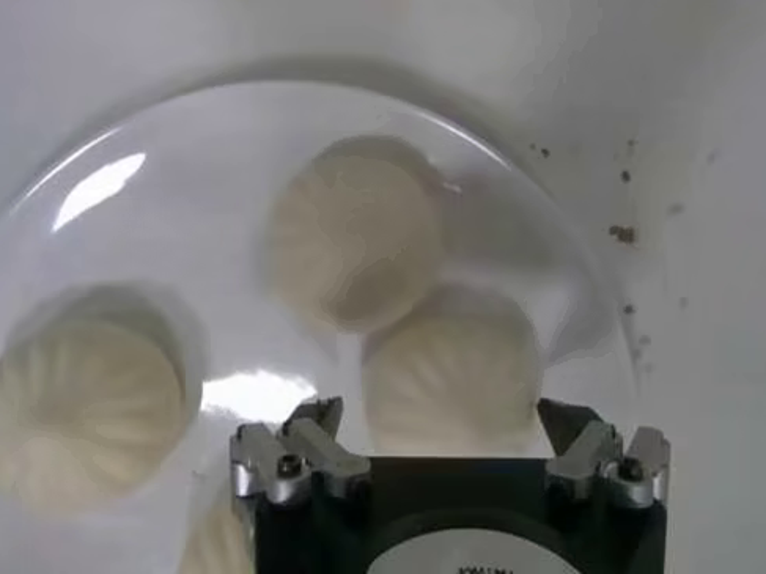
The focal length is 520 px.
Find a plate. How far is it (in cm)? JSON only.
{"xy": [123, 242], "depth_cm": 23.7}
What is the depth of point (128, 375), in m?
0.212
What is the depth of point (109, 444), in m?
0.201
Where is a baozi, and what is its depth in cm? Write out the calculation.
Location: (77, 426)
Endpoints: (36, 338), (118, 496)
Size in pixels = √((118 − 36)² + (496 − 338)²) = 178 px
Actual size ≈ 7.1 cm
Distance from the camera = focal length × actual size / size in pixels = 520 × 7.1 / 178 = 20.7 cm
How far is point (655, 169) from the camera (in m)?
0.267
